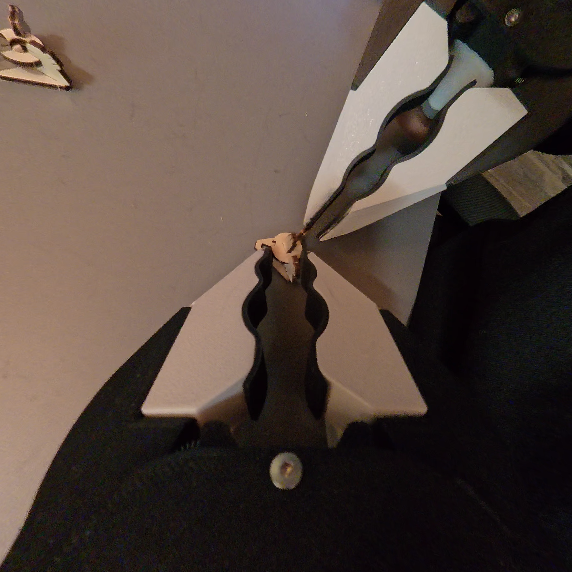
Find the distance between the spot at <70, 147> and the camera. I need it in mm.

132 millimeters

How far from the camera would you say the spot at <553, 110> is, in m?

0.111 meters

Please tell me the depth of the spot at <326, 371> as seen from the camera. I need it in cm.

7.3 centimeters

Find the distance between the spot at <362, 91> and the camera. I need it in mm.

122 millimeters

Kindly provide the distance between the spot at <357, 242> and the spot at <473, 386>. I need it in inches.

4.2 inches

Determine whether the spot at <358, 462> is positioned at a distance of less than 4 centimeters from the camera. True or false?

false

